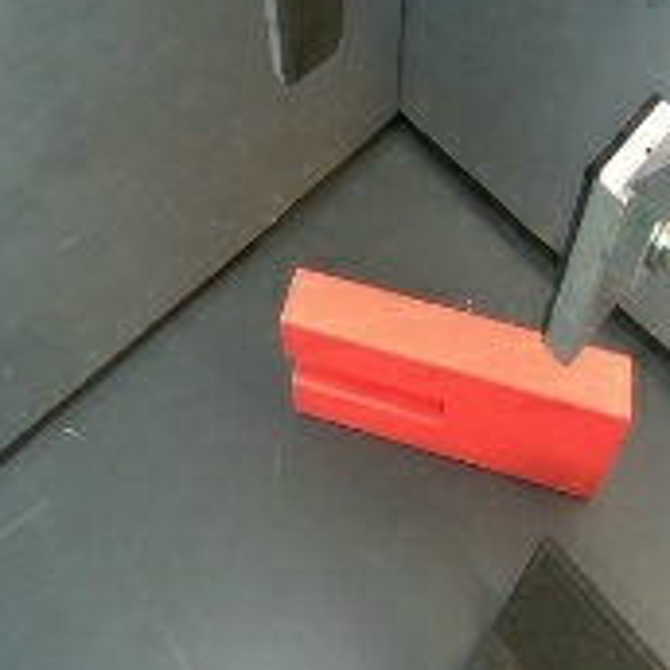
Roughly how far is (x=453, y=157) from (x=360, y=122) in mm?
63

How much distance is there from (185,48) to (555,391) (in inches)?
9.37

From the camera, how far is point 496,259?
357 millimetres

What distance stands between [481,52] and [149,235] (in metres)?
0.214

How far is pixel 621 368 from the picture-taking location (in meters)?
0.248

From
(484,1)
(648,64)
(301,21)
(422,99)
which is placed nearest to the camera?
(301,21)

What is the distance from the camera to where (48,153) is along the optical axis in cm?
31.2

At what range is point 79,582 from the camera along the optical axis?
0.959 ft

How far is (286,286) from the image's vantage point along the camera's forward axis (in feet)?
1.174

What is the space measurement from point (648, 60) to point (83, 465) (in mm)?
336

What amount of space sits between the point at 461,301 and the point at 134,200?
18.4 centimetres

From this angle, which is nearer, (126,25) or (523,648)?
(523,648)

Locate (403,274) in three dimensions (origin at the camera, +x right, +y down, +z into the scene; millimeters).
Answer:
(41, -27, 357)

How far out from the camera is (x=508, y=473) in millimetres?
294

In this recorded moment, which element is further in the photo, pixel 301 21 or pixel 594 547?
pixel 594 547

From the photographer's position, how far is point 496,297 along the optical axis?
34.5cm

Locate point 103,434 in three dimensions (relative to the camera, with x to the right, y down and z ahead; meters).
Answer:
(-0.118, 0.038, 0.324)

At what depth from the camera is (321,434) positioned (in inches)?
12.43

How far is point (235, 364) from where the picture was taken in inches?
13.27

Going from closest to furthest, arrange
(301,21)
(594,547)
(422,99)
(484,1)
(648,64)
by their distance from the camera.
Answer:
(301,21), (594,547), (648,64), (484,1), (422,99)

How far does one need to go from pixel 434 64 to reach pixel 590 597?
0.261m

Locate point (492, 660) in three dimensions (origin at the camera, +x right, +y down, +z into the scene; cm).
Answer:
(6.7, 10.3, 25.7)

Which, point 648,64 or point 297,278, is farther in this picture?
point 648,64
